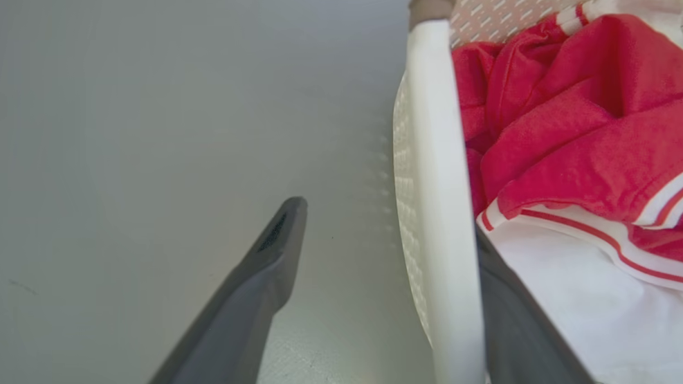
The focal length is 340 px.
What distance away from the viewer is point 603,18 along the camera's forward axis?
152 millimetres

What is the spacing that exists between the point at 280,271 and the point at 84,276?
0.201 meters

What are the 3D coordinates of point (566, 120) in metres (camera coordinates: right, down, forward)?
(0.112, -0.036, 0.160)

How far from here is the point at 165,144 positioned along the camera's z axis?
0.217 meters

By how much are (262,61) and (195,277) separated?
0.144 meters

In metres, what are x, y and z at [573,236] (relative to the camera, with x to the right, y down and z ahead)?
(0.120, 0.023, 0.166)

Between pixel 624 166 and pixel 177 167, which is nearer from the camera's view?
pixel 624 166

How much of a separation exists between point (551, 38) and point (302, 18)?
148 millimetres

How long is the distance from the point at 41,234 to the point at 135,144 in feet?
0.275

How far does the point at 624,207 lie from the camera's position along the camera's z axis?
145 mm

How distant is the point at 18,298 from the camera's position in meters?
0.217

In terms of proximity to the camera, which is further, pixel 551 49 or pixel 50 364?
pixel 50 364

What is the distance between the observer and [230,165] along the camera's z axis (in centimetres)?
21.8

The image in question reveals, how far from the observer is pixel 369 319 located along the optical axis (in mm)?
216

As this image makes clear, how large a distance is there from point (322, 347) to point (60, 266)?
0.572ft

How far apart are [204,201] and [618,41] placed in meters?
0.243

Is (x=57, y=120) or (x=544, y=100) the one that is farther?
(x=57, y=120)

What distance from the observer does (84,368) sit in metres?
0.217

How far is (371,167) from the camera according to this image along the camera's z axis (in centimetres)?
21.6

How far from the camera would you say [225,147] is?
0.218 metres

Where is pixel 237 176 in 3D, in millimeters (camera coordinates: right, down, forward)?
(-66, -10, 218)
